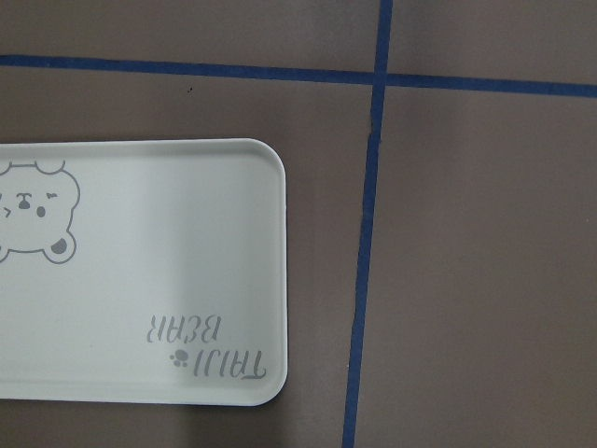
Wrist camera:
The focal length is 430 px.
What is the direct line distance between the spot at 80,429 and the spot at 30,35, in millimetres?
354mm

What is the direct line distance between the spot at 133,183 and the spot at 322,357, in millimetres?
220mm

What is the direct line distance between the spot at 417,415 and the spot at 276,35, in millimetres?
341mm

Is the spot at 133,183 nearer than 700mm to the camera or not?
Yes

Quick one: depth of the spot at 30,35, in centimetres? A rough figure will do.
38cm

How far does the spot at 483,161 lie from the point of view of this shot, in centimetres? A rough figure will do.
35cm

